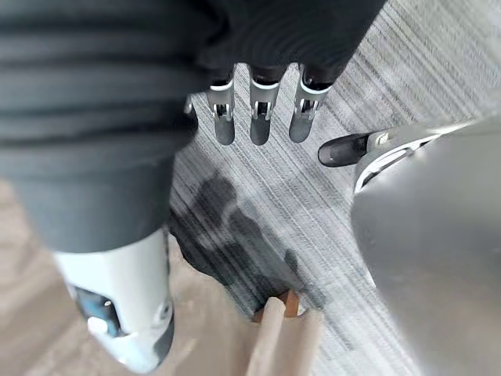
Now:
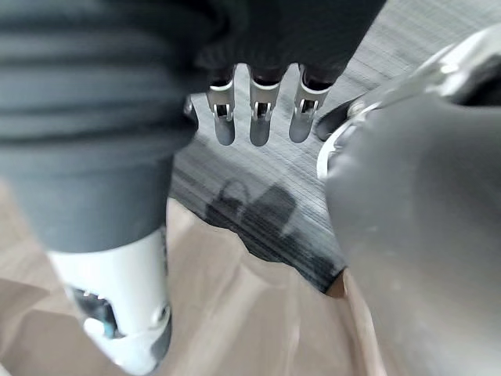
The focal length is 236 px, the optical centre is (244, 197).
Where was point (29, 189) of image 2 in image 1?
on the gripper
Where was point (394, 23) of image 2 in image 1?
[414, 75]
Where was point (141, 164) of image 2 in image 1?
on the gripper
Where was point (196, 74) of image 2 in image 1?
on the gripper
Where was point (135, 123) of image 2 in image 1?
on the gripper
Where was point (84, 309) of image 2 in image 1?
on the gripper
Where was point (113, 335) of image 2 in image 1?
on the gripper
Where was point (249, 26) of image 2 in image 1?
on the gripper
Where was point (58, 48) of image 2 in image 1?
on the gripper
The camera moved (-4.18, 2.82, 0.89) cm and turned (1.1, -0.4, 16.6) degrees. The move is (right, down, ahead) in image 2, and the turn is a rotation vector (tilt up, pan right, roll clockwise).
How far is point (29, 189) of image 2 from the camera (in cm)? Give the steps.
Match in image 1: it moves with the camera, so can't triangulate
Depth by eye ≈ 4.8 cm
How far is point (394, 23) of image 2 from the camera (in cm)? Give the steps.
Match in image 1: (414, 75)
Lens distortion: small
Corrected for the turn = (414, 75) rotated by (-1.1, 0.4, -16.6) degrees = (373, 37)
Disparity in x = 373 - 394 = -21 px
Pixels from centre = 373 - 244 = 129 px
Depth = (focal length * move right - pixels from centre * move ahead) / disparity = (236 * (-4.18) - 129 * 0.89) / (-21) = (-986.48 - 114.81) / (-21) = -1101.29 / (-21) = 52.4 cm
